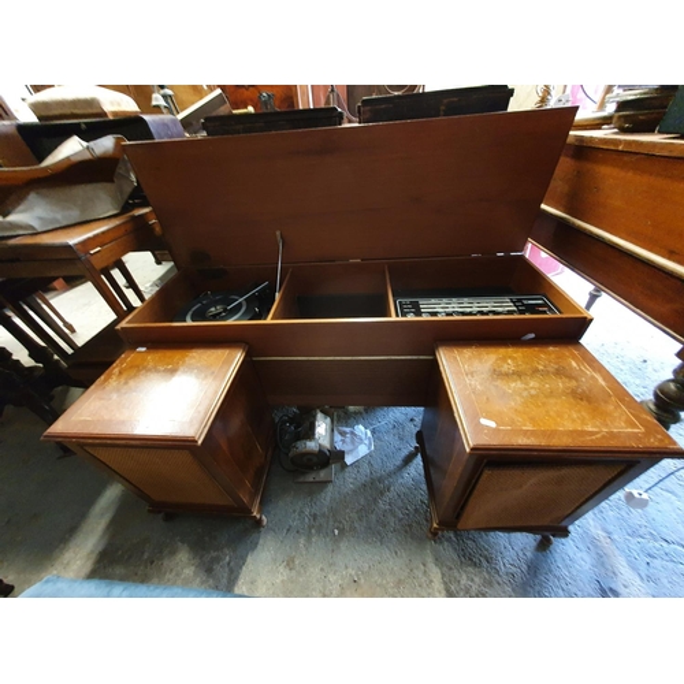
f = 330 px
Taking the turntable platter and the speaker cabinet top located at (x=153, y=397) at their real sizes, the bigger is the speaker cabinet top.
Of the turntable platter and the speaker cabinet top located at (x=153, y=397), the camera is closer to the speaker cabinet top.
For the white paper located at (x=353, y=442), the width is 128 mm.
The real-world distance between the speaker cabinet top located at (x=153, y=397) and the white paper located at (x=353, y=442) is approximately 616 mm.
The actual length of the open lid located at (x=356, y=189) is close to 1061 mm.
